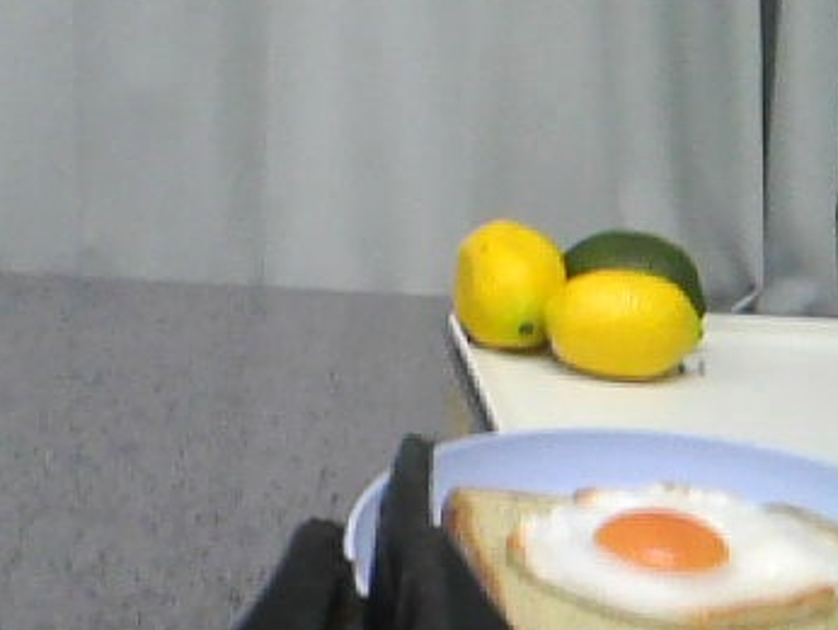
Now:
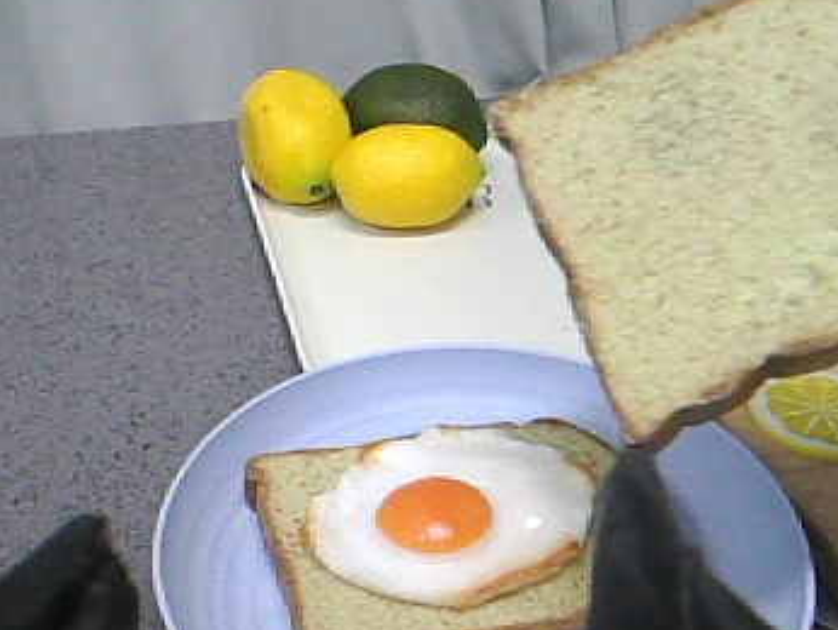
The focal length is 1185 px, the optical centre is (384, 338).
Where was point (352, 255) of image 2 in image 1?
[558, 390]
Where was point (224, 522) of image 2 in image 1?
hidden
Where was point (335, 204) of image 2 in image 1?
[543, 350]
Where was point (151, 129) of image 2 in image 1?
[362, 295]
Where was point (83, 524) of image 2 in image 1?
on the gripper
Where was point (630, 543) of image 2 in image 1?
on the gripper
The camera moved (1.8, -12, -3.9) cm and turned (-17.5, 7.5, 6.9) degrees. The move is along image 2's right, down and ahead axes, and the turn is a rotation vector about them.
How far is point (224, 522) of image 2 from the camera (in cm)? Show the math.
In image 1: hidden, so can't triangulate
Estimated depth ≈ 44.5 cm
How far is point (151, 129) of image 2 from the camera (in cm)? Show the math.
In image 1: (362, 295)
Lens distortion: small
With the camera's turn undone = (362, 295) rotated by (17.5, -7.5, -6.9) degrees = (170, -73)
Disparity in y = -73 - 129 = -202 px
Pixels from centre = -73 - 338 = -411 px
Depth = (focal length · move down - pixels from centre · move ahead) / disparity = (1185 · (-12) - (-411) · (-3.9)) / (-202) = (-14220 - 1602.9) / (-202) = -15822.9 / (-202) = 78.3 cm
